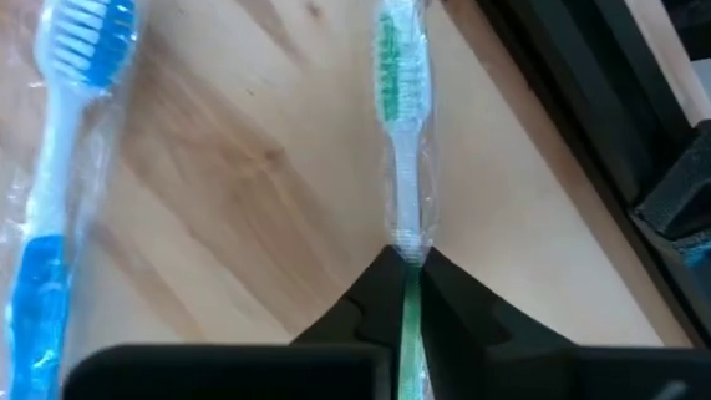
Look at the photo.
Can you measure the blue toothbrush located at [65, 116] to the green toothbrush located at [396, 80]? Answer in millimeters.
about 78mm
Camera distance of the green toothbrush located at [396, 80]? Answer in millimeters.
about 103mm
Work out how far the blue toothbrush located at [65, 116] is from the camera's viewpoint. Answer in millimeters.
about 93mm
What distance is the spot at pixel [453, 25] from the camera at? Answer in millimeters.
about 102mm
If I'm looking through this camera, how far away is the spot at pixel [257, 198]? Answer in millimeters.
about 105mm
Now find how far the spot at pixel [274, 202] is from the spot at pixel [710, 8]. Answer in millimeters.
about 150mm
